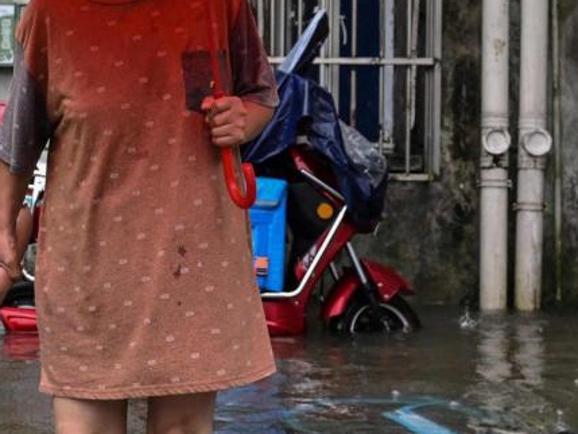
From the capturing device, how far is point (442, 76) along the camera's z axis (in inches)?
347

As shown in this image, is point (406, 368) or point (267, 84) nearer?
point (267, 84)

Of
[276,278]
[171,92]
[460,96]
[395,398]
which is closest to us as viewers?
[171,92]

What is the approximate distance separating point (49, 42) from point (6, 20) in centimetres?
566

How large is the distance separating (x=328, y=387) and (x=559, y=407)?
980 mm

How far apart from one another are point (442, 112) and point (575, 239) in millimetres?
1155

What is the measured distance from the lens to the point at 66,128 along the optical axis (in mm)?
3294

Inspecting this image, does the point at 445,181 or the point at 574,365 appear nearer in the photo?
the point at 574,365

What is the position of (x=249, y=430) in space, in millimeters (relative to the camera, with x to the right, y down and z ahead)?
(-141, 752, 4944)

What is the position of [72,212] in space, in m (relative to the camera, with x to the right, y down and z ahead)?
(-0.52, -0.01, 3.28)

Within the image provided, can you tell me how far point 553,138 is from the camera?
877 cm

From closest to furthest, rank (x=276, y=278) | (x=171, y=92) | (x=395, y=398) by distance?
(x=171, y=92)
(x=395, y=398)
(x=276, y=278)

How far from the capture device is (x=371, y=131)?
896cm

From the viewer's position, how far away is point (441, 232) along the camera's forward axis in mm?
8903

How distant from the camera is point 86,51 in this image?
128 inches

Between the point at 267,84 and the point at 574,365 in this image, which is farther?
the point at 574,365

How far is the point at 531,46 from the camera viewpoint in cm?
852

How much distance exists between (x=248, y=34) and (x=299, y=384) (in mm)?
2848

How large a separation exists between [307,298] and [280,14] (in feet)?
7.45

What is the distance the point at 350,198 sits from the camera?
7362 mm

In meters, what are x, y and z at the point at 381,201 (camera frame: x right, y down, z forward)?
(0.49, -0.09, 7.43)

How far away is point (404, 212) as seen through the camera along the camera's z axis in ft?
29.2

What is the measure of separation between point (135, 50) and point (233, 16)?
27 cm
